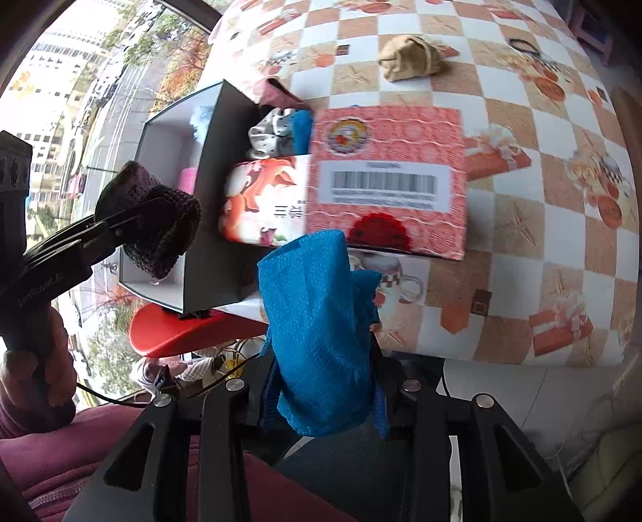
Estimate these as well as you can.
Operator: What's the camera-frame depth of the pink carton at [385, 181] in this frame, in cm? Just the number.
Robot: 10.3
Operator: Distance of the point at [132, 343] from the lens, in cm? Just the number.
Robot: 51.7
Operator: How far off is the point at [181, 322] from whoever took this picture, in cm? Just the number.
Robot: 62.1
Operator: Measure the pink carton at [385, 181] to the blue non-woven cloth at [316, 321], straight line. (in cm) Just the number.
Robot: 7.0
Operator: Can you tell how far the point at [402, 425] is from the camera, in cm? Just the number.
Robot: 6.2
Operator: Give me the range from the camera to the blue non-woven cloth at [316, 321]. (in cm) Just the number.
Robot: 7.4
